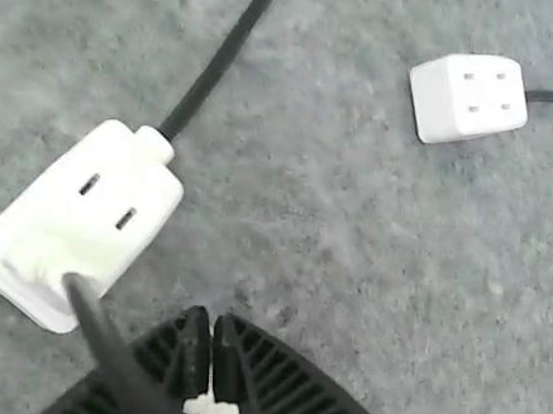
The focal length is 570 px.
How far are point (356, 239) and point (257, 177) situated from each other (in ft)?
0.15

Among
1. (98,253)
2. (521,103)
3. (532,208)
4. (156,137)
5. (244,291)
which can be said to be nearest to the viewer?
(98,253)

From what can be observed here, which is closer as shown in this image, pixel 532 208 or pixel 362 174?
pixel 362 174

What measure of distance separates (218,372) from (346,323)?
0.282ft

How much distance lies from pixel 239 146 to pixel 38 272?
78 mm

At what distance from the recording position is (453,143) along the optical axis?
240mm

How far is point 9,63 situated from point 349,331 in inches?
5.31

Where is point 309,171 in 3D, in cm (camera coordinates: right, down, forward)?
(1.1, -1.2, 19.8)

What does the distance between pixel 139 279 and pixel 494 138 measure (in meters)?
0.17

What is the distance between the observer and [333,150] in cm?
20.5

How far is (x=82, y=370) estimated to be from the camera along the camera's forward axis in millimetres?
149

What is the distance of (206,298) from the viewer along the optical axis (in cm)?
17.1

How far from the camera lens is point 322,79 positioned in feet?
0.67

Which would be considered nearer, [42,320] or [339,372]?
[42,320]

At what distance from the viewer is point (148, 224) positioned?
143 mm

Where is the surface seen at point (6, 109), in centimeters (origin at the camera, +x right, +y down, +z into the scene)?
(-6.9, -2.5, 14.6)

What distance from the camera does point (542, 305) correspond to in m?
0.26

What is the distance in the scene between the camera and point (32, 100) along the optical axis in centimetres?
15.0

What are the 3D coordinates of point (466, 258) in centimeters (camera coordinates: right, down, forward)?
(7.8, 2.2, 23.7)

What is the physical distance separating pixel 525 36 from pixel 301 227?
16.1cm

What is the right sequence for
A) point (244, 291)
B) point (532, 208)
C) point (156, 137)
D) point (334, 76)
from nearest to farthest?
point (156, 137) < point (244, 291) < point (334, 76) < point (532, 208)

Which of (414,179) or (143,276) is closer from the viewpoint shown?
(143,276)

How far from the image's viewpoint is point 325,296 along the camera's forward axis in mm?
196
